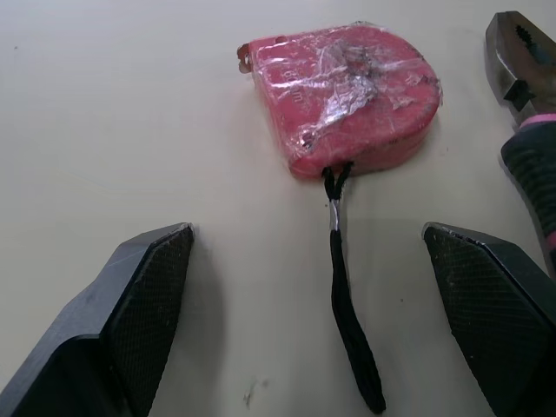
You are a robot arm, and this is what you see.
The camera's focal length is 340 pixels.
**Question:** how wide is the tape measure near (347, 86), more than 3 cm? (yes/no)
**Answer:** Yes.

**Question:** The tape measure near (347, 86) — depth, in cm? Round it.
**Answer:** 11 cm.

